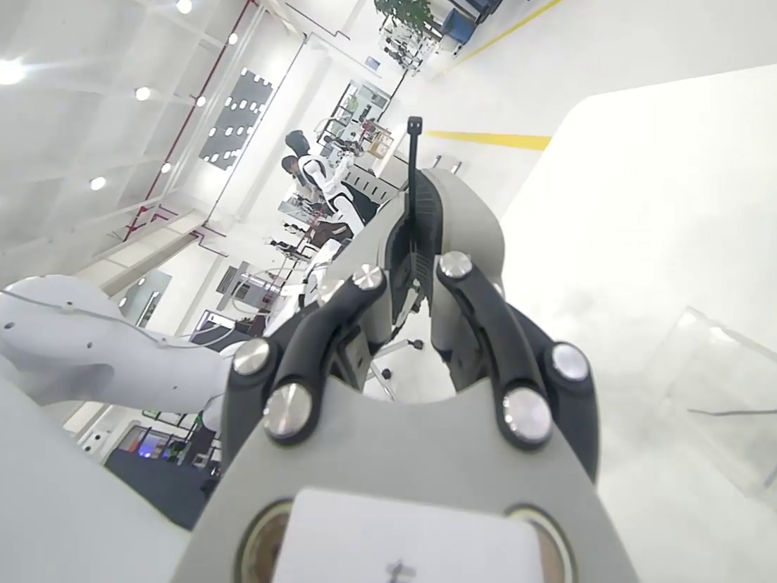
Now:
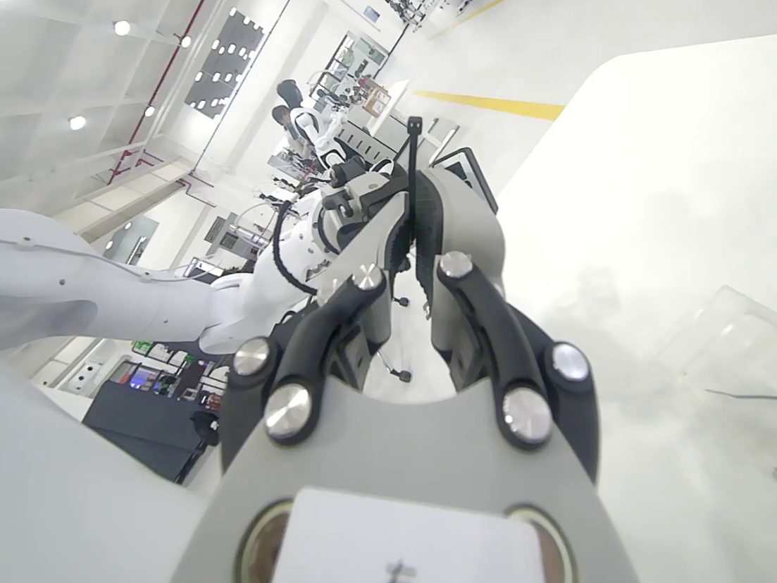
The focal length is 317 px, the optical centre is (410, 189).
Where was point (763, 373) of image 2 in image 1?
[735, 389]
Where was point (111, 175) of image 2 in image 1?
[127, 232]
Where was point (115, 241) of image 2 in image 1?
[129, 297]
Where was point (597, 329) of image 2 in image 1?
[588, 357]
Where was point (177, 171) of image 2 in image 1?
[190, 223]
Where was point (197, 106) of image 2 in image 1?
[211, 160]
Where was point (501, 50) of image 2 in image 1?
[495, 87]
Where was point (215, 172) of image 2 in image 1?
[228, 221]
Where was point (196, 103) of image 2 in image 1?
[210, 157]
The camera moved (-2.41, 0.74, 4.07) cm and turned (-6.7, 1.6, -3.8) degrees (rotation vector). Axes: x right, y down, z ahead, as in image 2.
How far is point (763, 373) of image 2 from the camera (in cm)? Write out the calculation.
Match in image 1: (735, 389)
Lens distortion: small
With the camera's turn undone = (735, 389) rotated by (6.7, -1.6, 3.8) degrees = (686, 355)
Parallax in x = 686 − 763 = -77 px
Pixels from centre = 686 − 410 = 276 px
Depth = (focal length × move right − pixels from centre × move ahead) / parallax = (317 × (-2.41) − 276 × 4.07) / (-77) = (-763.97 − 1123.32) / (-77) = -1887.29 / (-77) = 24.5 cm
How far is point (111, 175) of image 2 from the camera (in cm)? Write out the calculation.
Match in image 1: (127, 232)
Lens distortion: small
With the camera's turn undone = (127, 232) rotated by (6.7, -1.6, 3.8) degrees = (111, 176)
Parallax in y = 176 − 175 = 1 px, too small to triangulate
Depth ≈ 603.8 cm
